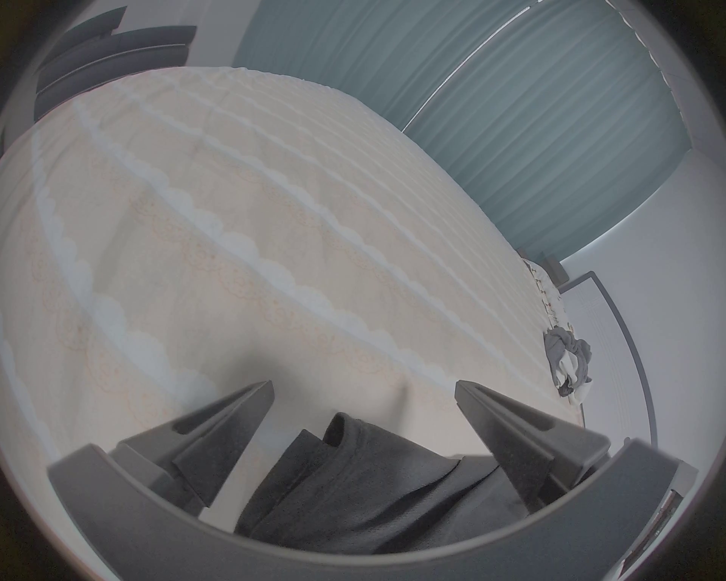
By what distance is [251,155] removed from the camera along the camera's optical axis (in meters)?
0.151

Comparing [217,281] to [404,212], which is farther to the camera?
[404,212]

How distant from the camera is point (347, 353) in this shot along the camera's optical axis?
0.119 metres

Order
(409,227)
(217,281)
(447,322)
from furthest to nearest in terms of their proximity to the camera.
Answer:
(409,227)
(447,322)
(217,281)

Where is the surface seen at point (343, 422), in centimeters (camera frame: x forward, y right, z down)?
(9.5, -1.1, 7.2)

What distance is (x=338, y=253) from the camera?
0.512 feet

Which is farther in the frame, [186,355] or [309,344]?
[309,344]

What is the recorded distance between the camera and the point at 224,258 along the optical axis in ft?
0.330

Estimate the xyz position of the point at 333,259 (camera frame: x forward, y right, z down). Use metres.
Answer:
(0.150, -0.023, -0.024)

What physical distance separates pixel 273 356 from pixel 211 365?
1.23 inches

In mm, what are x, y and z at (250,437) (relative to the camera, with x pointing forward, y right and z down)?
(63, -47, 61)

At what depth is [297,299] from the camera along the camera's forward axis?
118 mm

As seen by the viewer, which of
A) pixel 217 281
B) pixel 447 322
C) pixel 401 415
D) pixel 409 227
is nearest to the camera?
pixel 217 281

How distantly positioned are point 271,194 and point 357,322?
0.407ft

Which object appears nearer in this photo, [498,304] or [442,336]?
[442,336]

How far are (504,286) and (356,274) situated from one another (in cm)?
45.3

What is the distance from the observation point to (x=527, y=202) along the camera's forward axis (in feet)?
3.536

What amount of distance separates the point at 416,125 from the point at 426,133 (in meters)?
0.087

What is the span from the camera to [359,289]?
0.150 metres

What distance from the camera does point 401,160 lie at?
44.0 cm

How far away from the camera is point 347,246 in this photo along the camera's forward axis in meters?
0.166

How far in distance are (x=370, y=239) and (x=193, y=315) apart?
0.158 metres

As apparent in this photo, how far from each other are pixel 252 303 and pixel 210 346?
0.032m
